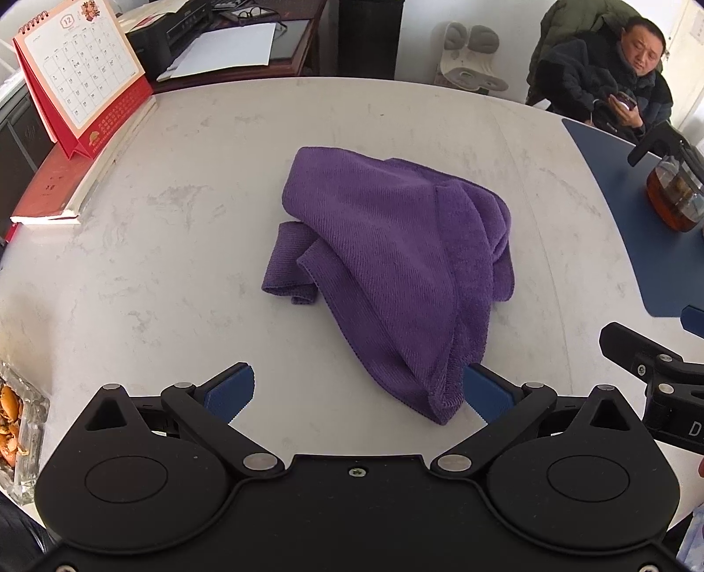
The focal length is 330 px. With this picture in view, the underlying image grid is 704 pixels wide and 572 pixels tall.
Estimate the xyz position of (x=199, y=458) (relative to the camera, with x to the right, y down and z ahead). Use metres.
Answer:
(-0.033, 0.037, 0.057)

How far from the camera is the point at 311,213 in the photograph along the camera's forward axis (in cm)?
26.1

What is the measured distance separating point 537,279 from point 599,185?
25.6cm

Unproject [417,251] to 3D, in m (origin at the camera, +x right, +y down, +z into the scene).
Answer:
(0.051, -0.029, 0.269)

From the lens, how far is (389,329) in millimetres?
233

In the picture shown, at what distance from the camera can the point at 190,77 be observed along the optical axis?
1.686 ft

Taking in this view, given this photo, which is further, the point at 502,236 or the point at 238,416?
the point at 502,236

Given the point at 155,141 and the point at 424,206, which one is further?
the point at 155,141

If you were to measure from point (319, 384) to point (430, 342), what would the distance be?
9.4 cm

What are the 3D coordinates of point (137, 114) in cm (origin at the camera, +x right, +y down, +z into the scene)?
(-35.8, -28.0, 39.3)

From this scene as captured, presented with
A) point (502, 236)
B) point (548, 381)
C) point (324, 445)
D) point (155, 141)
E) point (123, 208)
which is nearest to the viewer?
point (324, 445)

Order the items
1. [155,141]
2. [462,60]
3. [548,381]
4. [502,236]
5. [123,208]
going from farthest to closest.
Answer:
[462,60] > [155,141] > [123,208] > [502,236] > [548,381]

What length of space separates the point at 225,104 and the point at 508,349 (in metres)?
0.51

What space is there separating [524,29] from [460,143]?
1.83m

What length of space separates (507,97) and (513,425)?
7.357 feet

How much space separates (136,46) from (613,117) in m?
1.39

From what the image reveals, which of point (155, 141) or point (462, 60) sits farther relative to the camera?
point (462, 60)

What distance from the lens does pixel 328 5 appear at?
4.111 feet

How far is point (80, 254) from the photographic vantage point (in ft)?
0.99

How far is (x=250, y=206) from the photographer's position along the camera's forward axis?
0.33m

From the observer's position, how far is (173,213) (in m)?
0.33

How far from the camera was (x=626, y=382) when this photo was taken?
258 millimetres

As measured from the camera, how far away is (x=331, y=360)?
0.27 m
